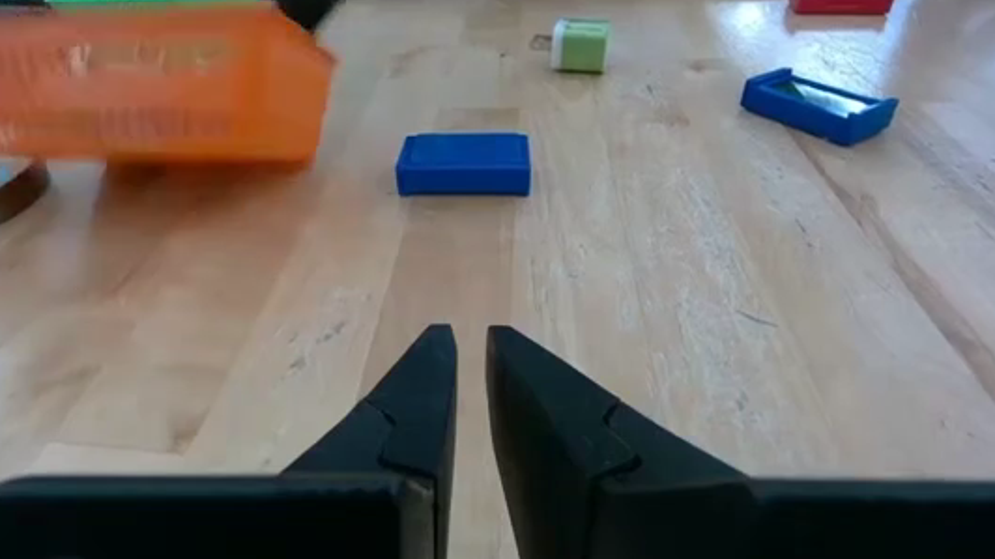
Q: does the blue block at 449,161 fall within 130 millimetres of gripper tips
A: no
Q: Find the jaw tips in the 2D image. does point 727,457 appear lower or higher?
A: lower
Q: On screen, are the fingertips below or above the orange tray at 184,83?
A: below
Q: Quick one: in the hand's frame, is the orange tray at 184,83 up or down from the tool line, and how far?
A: up 32 millimetres
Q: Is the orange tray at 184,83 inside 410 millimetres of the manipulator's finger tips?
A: yes
